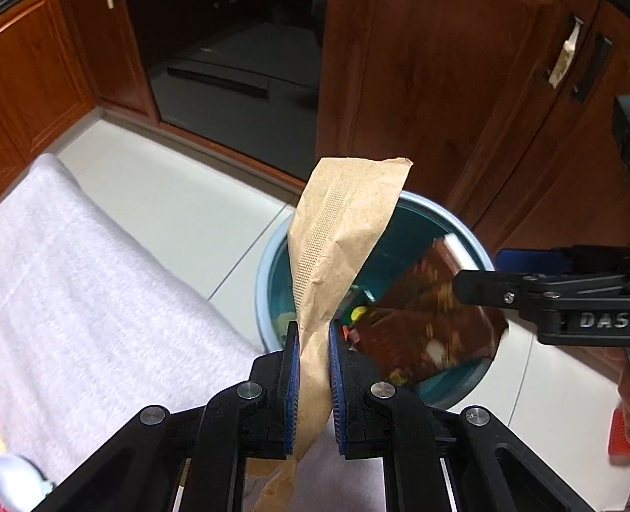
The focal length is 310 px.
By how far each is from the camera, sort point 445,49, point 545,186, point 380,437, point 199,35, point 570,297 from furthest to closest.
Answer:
1. point 199,35
2. point 545,186
3. point 445,49
4. point 570,297
5. point 380,437

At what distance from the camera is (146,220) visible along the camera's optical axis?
84.2cm

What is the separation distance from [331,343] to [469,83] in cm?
44.1

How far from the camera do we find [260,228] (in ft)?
2.763

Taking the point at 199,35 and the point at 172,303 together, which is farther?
the point at 199,35

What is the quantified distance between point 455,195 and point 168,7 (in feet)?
2.488

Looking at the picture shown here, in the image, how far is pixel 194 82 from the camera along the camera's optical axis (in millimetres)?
666

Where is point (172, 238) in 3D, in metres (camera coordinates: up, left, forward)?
(0.048, 0.400, 0.815)

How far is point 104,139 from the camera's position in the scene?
1038 mm

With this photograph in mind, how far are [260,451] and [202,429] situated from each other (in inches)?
0.61

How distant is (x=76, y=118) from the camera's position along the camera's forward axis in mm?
978

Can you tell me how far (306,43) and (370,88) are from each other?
0.453 feet

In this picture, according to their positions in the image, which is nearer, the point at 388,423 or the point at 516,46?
the point at 388,423

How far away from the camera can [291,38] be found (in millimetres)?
455

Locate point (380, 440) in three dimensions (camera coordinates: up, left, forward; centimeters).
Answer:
(-4.5, -1.6, 6.5)

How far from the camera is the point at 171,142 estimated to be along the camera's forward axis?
1014mm

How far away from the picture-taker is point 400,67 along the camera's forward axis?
40.8cm

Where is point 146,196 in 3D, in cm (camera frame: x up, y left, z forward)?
(18.9, 53.9, 88.8)

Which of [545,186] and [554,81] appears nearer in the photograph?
[554,81]

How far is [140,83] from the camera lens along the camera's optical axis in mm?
769

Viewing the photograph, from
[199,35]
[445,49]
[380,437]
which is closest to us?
[380,437]

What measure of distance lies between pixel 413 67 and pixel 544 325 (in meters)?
0.426

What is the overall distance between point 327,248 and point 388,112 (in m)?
0.461
